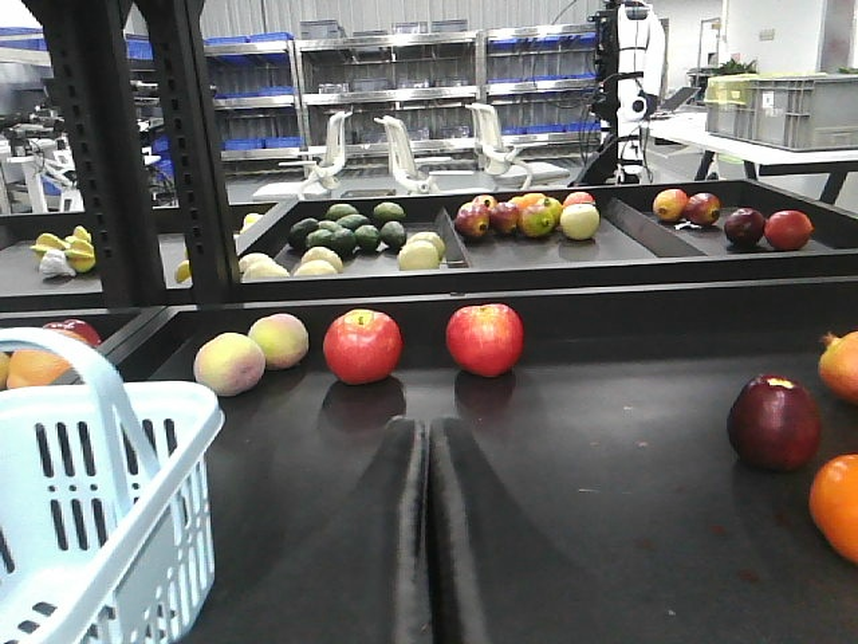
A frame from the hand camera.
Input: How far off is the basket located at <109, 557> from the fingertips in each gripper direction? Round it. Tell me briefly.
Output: The fingertips need to go 0.15 metres left, 0.16 metres down and 0.15 metres forward.
